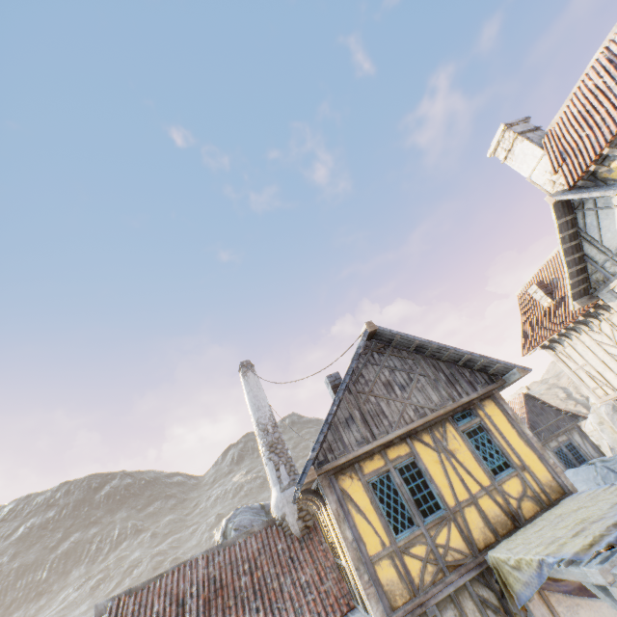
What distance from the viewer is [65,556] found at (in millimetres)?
69312

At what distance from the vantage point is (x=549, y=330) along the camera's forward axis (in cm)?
1335

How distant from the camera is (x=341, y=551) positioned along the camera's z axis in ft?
24.9

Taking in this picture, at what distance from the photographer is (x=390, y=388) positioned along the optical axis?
345 inches

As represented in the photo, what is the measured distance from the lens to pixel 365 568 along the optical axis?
21.7ft

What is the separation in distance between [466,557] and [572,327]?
10561 millimetres

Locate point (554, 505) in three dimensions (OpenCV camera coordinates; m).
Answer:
(5.99, 4.79, 7.50)

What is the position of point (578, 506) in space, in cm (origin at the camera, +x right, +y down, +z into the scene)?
(567, 415, 647)

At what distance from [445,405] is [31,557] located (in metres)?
105

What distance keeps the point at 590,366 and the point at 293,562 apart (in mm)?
13494

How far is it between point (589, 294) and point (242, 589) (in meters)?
14.8

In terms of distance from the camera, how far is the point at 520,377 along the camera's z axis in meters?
8.71

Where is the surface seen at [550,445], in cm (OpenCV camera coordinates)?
(1476, 836, 1878)

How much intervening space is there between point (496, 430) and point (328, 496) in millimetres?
5000

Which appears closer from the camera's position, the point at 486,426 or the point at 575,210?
the point at 486,426

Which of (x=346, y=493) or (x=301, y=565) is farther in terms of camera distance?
(x=301, y=565)

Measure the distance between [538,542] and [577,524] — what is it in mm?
773

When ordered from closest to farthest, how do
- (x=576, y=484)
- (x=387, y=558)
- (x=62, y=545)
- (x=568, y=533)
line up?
(x=568, y=533) < (x=387, y=558) < (x=576, y=484) < (x=62, y=545)

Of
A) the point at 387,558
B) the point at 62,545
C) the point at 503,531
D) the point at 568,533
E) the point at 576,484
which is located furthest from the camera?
the point at 62,545

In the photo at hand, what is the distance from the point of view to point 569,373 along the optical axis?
13578mm

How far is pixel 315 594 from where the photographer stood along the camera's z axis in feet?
28.5

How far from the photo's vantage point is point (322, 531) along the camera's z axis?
403 inches
